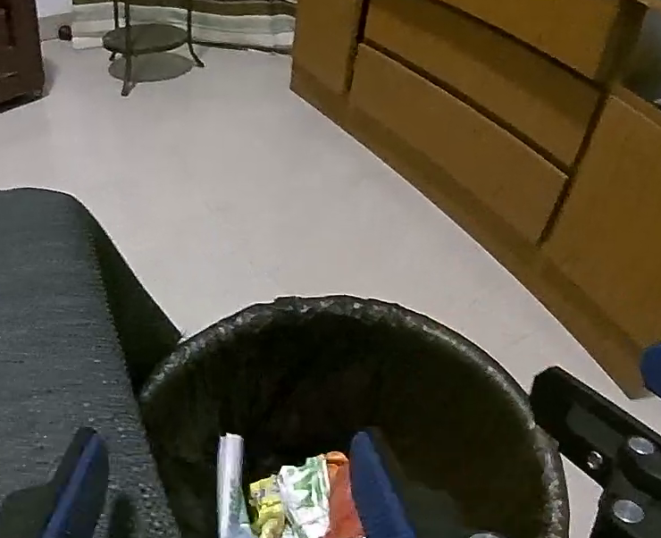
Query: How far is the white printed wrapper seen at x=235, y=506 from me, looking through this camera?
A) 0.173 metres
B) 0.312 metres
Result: B)
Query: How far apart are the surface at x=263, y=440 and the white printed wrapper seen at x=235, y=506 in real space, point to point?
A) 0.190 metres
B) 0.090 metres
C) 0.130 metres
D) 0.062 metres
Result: D)
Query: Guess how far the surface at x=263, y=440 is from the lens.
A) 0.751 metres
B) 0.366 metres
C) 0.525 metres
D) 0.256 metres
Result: B)
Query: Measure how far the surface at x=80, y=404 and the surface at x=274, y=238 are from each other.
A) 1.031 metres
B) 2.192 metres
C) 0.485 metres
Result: A)
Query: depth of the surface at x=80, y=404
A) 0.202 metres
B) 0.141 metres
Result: B)
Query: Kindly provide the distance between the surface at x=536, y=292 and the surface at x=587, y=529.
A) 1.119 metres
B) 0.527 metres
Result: B)
